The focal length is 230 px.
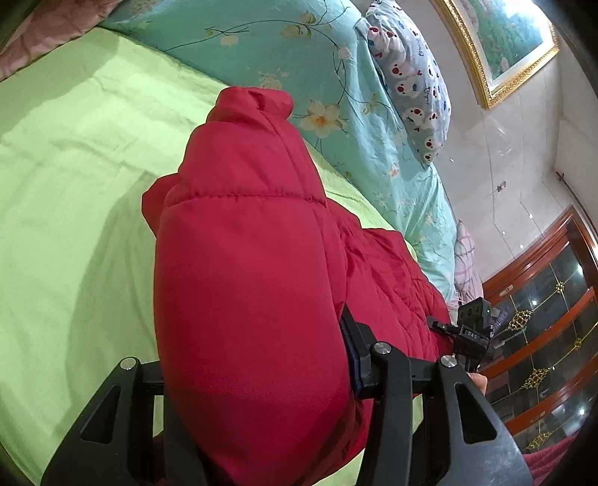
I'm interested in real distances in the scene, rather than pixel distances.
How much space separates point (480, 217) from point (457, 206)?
36.4cm

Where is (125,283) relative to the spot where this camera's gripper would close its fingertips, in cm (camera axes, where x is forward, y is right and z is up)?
(2.5, -13.5, 0.3)

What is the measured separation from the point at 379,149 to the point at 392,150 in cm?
6.1

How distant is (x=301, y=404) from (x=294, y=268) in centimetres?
5.0

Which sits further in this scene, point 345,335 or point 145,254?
point 145,254

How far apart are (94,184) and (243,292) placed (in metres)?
0.215

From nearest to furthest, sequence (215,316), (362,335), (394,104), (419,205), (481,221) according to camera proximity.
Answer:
(215,316)
(362,335)
(394,104)
(419,205)
(481,221)

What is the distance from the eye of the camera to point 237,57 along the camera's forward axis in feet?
1.108

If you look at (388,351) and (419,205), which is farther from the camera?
(419,205)

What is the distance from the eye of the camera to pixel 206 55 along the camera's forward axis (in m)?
0.320

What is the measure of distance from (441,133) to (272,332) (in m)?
0.829

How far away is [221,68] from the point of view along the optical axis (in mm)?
351

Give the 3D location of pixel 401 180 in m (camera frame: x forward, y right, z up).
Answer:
(0.721, 0.399, 0.226)

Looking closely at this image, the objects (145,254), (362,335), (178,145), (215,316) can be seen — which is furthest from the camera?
(178,145)

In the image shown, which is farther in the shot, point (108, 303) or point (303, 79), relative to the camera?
point (303, 79)

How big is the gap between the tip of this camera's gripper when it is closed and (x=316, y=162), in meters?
0.506

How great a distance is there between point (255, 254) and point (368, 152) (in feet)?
1.984

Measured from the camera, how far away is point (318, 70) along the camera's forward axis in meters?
0.381

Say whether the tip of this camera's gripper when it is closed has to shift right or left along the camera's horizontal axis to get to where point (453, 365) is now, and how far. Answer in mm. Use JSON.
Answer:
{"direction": "right", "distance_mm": 62}

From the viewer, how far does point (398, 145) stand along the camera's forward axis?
0.612 metres

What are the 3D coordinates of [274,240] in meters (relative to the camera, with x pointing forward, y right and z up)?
(0.088, -0.005, 0.002)

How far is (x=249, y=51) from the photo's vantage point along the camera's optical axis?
13.04 inches

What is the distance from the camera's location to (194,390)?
0.182 ft

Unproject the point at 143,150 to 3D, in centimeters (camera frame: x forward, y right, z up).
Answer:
(22.9, -18.0, 11.7)

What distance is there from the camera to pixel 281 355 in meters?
0.067

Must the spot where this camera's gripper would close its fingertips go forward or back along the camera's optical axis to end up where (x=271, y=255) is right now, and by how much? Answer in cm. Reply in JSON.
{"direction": "back", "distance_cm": 4.7}

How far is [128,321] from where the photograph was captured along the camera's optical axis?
142mm
